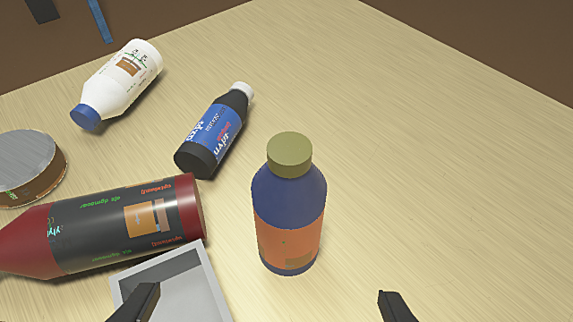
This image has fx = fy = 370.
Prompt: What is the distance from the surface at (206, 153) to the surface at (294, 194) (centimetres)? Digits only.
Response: 15.4

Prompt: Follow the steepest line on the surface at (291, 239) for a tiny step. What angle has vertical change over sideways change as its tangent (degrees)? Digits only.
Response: 90

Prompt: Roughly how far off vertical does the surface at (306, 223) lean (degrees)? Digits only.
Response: 0

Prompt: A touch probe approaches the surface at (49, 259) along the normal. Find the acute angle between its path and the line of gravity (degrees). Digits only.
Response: 63

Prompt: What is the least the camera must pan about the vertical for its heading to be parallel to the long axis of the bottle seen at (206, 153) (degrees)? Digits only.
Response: 20

